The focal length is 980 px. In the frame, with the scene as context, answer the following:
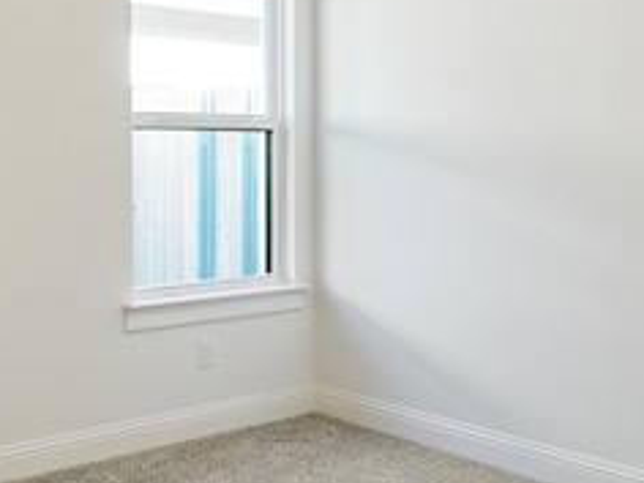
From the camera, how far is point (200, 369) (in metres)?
3.89

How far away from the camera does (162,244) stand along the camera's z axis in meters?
3.83

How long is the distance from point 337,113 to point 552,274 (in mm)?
1161

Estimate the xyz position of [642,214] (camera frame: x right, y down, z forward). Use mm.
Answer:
(998, -92, 3285)

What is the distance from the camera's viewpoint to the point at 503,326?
366 cm

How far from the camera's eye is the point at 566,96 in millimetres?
3440

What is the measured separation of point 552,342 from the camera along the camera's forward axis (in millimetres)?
3532

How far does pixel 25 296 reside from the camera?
3312 mm

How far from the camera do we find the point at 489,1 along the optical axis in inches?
142

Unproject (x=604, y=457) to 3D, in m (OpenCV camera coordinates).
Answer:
(0.91, 0.70, 3.43)

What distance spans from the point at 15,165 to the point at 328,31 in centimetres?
153

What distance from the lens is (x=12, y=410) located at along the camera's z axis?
3.31 metres

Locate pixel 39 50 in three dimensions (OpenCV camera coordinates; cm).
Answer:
(-98, -66, 328)

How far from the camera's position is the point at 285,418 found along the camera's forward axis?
13.8 feet

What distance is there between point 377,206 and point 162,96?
0.97 m

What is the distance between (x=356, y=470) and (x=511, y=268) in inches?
35.7

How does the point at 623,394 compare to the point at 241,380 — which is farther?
the point at 241,380

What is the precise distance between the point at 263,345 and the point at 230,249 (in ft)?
1.38

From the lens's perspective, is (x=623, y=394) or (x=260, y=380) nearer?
(x=623, y=394)

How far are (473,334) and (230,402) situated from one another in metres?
1.01
